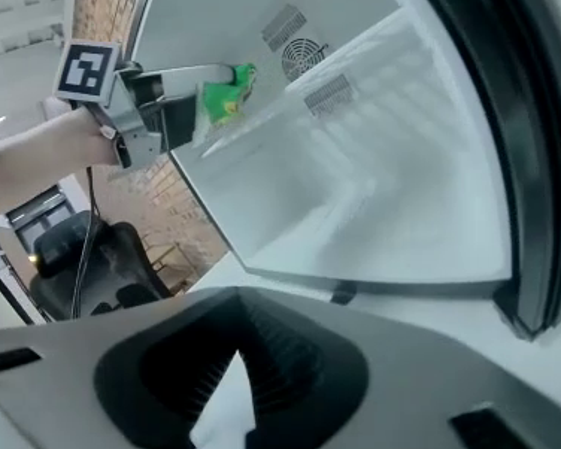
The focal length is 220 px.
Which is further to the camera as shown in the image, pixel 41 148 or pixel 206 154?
pixel 206 154

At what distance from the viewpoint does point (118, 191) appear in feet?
6.21

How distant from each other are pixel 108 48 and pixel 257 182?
0.34 meters

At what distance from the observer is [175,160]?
1.110ft

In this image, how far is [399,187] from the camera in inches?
13.75

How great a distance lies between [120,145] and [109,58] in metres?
0.09

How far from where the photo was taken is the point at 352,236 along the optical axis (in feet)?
1.06

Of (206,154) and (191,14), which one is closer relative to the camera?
(191,14)

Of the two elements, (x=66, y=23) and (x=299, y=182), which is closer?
(x=299, y=182)

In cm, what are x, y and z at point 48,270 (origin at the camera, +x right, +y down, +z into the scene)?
(-85.6, 23.1, 60.0)

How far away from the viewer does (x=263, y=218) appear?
0.44 metres

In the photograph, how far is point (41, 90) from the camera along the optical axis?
3.459 feet

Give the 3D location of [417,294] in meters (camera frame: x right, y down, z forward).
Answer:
(0.146, 0.078, 0.233)

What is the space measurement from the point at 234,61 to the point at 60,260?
3.088ft

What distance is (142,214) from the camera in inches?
70.19

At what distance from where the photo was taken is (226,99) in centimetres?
19.5

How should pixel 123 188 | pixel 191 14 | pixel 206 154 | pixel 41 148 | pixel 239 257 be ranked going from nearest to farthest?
pixel 41 148, pixel 191 14, pixel 206 154, pixel 239 257, pixel 123 188

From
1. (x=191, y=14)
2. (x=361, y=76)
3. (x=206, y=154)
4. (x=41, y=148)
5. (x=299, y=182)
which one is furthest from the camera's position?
(x=299, y=182)

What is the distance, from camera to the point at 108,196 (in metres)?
2.28

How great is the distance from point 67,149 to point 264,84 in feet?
1.13

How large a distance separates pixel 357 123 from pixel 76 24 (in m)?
1.81

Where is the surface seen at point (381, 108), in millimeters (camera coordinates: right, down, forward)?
(158, -166, 301)

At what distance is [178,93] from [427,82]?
31.4 centimetres
